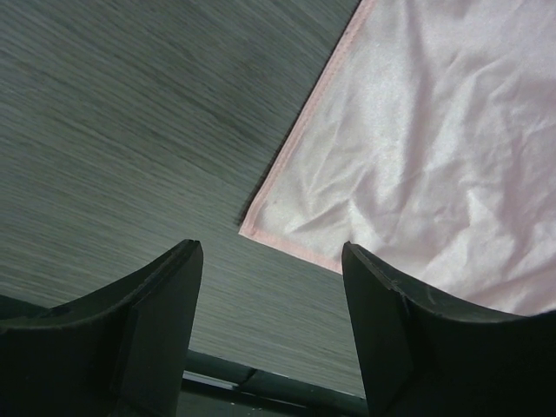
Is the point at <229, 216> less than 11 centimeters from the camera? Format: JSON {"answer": false}
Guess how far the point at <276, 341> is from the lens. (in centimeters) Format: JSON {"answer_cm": 27.3}
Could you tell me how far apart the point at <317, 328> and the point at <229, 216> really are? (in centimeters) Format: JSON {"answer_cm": 12.7}
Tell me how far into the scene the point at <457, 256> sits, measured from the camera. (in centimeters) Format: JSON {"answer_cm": 28.2}
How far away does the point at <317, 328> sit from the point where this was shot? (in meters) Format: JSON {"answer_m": 0.278}
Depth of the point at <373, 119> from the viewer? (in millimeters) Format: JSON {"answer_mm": 213}
